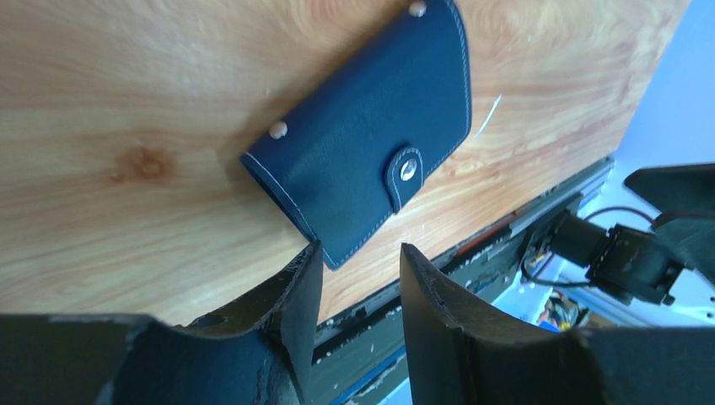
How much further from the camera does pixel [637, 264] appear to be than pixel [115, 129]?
About 33.3 cm.

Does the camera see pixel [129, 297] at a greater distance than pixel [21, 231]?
Yes.

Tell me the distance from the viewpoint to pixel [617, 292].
About 44.5 cm.

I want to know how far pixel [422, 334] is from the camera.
About 9.0 cm.

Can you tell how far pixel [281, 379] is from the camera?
About 6.9 cm.

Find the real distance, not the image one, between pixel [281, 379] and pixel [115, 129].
About 7.9 cm.

